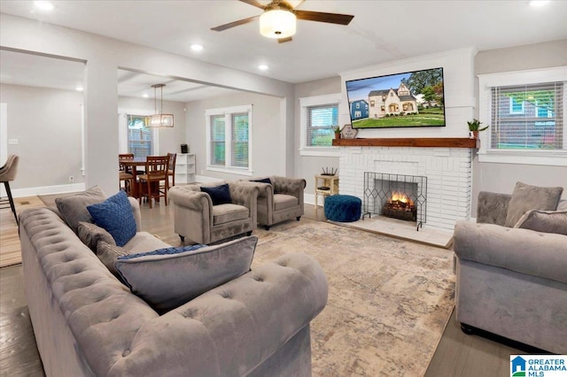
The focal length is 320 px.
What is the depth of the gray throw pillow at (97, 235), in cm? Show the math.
Opposite edges: (79, 223), (115, 245)
True span ≈ 24.7 cm
Span in the image = √((115 - 79)² + (245 - 223)²) = 42 px
Depth = focal length · true span / span in the image = 320 · 24.7 / 42 = 188.2 cm
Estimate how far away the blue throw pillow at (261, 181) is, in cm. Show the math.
Opposite edges: (248, 180), (271, 183)
True span ≈ 37.2 cm
Span in the image = √((271 - 248)² + (183 - 180)²) = 23 px
Depth = focal length · true span / span in the image = 320 · 37.2 / 23 = 517.6 cm
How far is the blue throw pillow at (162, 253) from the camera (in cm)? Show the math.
Opposite edges: (118, 257), (206, 246)
True span ≈ 35.7 cm
Span in the image = √((206 - 118)² + (257 - 246)²) = 89 px
Depth = focal length · true span / span in the image = 320 · 35.7 / 89 = 128.4 cm
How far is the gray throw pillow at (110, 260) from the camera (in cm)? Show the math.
Opposite edges: (98, 241), (122, 280)
True span ≈ 22.6 cm
Span in the image = √((122 - 98)² + (280 - 241)²) = 46 px
Depth = focal length · true span / span in the image = 320 · 22.6 / 46 = 157.2 cm
